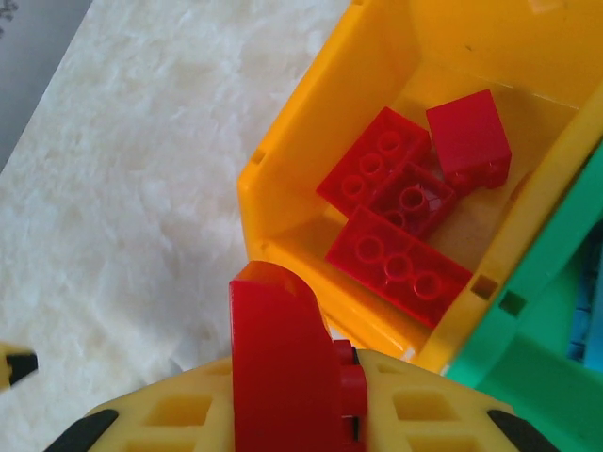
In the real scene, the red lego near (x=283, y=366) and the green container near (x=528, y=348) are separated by 0.162 m, point to point.
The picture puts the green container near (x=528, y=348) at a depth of 0.178 m.
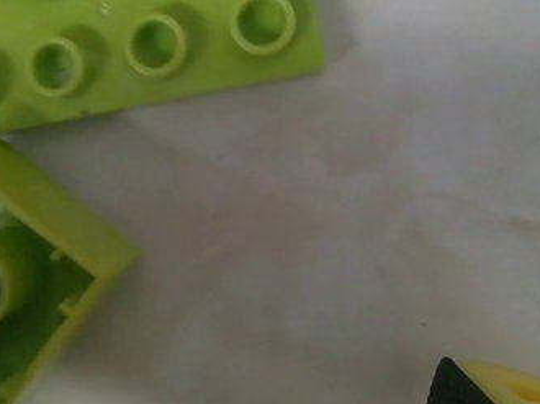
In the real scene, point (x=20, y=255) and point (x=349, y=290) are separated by 0.053 m, point to point.
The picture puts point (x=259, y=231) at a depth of 0.109 m.
